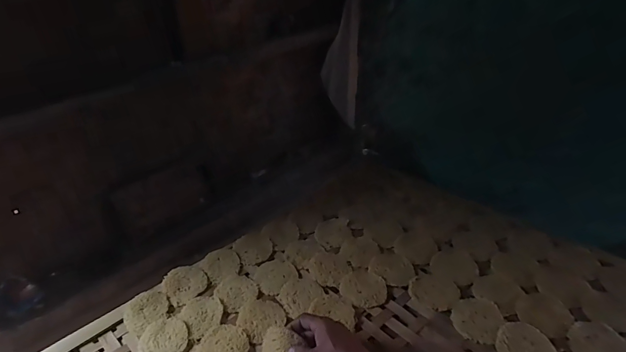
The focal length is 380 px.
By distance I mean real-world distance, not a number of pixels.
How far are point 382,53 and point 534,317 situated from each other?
58.6 cm

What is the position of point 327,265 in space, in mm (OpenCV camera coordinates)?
(26, 166, 698)

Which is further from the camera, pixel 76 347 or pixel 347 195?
pixel 347 195

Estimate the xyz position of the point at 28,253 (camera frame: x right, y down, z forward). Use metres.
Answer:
(-0.602, 0.163, 0.758)

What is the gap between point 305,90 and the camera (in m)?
1.164

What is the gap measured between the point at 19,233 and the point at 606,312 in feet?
3.500

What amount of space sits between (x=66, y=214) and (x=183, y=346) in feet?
1.476

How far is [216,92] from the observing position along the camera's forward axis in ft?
3.222

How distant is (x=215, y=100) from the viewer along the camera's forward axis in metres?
0.992

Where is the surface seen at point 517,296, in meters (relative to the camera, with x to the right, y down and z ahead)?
(0.329, 0.196, 0.626)

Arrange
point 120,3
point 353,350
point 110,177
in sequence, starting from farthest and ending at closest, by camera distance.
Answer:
point 110,177, point 120,3, point 353,350

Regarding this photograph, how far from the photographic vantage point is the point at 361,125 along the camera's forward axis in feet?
3.159

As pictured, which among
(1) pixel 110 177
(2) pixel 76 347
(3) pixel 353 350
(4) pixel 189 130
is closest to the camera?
(3) pixel 353 350

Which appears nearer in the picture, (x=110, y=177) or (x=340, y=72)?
(x=110, y=177)

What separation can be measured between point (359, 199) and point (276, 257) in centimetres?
24.8

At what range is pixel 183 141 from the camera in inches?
37.48

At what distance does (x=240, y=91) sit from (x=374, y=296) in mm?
662

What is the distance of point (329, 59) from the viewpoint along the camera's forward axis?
1.134 meters

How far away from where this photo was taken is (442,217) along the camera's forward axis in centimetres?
79.6

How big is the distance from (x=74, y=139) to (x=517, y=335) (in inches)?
35.20

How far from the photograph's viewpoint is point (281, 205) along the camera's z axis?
3.246 feet

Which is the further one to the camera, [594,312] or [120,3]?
[120,3]

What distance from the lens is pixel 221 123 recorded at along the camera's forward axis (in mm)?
1020
